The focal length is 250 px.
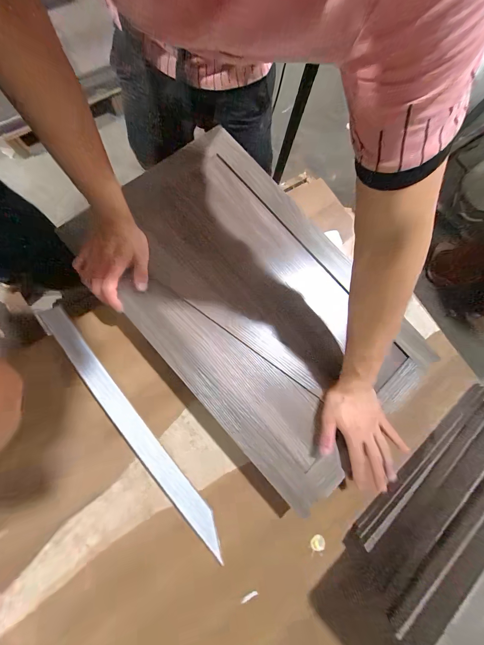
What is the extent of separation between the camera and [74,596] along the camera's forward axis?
451 mm

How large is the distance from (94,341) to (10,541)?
13.37 inches

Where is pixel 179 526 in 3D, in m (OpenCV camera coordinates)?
(-0.138, 0.450, 0.549)

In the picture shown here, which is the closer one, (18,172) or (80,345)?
(80,345)

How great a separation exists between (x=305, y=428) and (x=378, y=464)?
121 mm

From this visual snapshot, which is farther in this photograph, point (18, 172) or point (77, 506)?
point (18, 172)

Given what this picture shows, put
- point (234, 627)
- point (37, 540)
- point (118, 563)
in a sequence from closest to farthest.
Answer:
point (37, 540)
point (234, 627)
point (118, 563)

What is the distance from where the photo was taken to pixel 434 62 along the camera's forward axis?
0.516 ft

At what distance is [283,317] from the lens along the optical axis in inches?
18.54

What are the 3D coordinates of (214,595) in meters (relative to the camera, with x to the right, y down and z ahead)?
(-0.054, 0.527, 0.480)

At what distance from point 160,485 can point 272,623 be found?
315 millimetres

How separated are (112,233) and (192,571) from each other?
2.181 ft

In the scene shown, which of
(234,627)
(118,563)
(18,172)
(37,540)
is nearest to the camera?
(37,540)

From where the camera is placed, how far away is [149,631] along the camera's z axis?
18.03 inches

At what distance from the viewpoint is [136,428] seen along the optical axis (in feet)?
1.43

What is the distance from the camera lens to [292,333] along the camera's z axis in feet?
1.51

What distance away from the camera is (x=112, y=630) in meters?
0.45

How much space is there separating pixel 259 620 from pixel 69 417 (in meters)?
0.50

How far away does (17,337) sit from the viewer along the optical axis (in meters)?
0.43

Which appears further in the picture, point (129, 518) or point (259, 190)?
point (259, 190)

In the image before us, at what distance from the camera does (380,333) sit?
320mm

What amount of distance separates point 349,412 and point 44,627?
626 mm

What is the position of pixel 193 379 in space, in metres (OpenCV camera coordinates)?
(-0.081, 0.096, 0.418)
